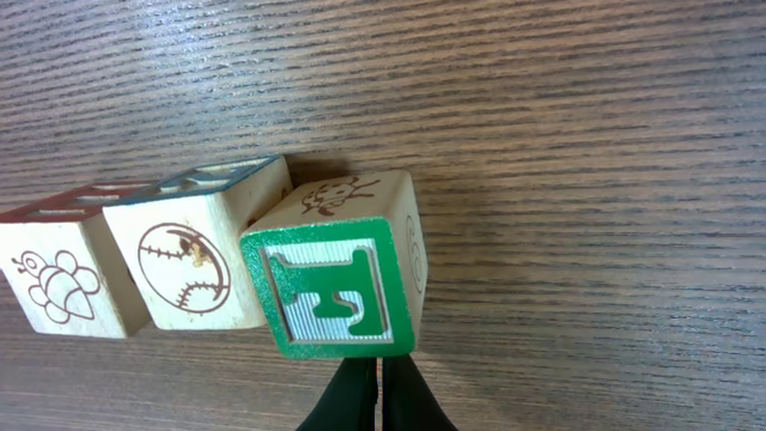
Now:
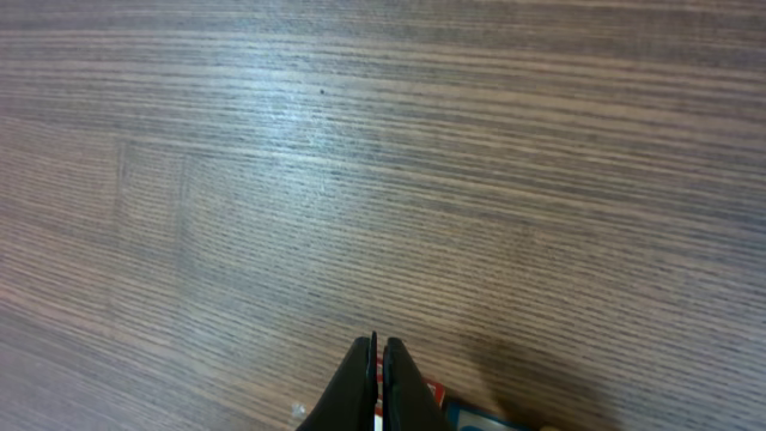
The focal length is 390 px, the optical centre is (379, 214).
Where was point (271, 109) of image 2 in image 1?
out of view
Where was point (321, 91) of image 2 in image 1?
out of view
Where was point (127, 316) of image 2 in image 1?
out of view
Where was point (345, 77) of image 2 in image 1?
out of view
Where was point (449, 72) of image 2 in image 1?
out of view
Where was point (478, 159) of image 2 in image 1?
out of view
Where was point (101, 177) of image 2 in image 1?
out of view
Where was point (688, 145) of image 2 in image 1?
out of view
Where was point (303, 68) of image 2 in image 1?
out of view
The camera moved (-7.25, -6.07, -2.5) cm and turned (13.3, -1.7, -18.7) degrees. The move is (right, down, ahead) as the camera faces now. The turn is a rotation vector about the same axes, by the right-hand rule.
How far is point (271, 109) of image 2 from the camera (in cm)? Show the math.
Match in image 1: out of view, so can't triangulate
Estimated depth ≈ 14.6 cm
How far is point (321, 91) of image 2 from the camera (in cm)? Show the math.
Match in image 1: out of view, so can't triangulate
Estimated depth ≈ 14.0 cm
